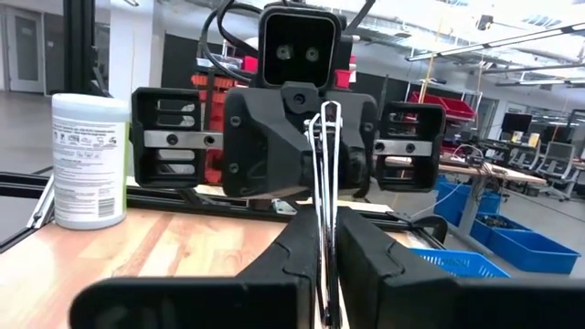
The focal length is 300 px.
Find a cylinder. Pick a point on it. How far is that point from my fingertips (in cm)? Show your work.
Where the fingertips would meet: pixel (322, 216), depth ≈ 10.9 cm
Cylinder: pixel (90, 117), depth ≈ 44.2 cm
Forward = object depth - fingertip depth = 44.2 - 10.9 = 33.3 cm
Right of the fingertips ≈ -31.9 cm
Down from the fingertips ≈ -9.2 cm
Distance = √(forward² + right² + down²) = √(33.3² + (-31.9)² + (-9.2)²) = 47.0 cm
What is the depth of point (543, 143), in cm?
492.7
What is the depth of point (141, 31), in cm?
390.3
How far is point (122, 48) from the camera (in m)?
3.935
